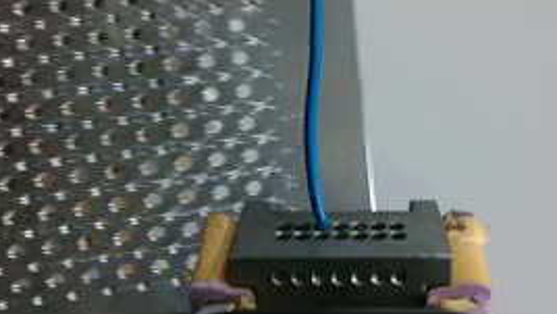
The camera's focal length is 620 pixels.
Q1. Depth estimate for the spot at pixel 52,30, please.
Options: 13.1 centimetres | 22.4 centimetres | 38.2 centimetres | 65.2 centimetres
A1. 38.2 centimetres

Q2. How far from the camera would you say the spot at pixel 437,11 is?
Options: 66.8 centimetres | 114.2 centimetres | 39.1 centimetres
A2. 39.1 centimetres

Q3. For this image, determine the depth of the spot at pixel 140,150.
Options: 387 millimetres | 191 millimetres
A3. 387 millimetres

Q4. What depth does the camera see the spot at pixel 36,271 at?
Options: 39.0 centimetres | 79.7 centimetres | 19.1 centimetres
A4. 39.0 centimetres

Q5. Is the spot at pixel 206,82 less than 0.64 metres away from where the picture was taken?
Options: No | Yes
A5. Yes

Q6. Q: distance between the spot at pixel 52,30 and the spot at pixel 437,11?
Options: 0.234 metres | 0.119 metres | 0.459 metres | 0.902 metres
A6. 0.234 metres

